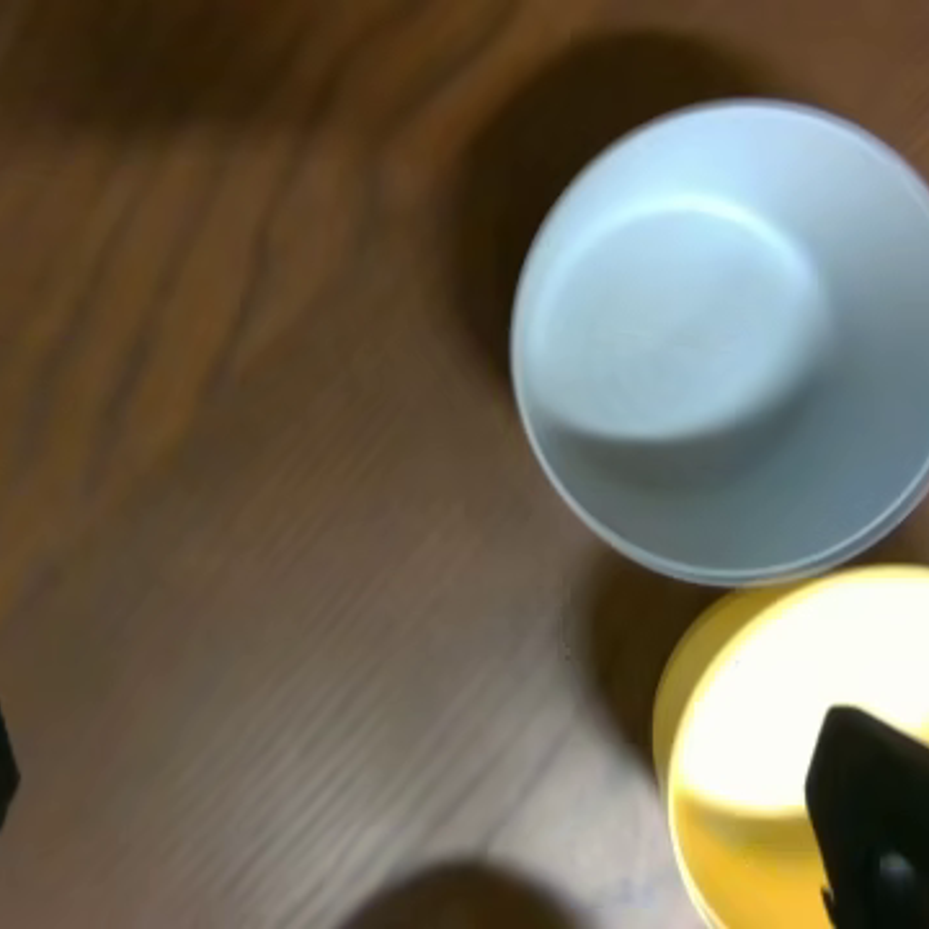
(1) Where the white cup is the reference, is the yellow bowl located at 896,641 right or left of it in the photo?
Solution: right
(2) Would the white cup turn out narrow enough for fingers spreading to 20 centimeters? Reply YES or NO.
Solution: YES
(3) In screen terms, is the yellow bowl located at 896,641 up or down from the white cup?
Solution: down
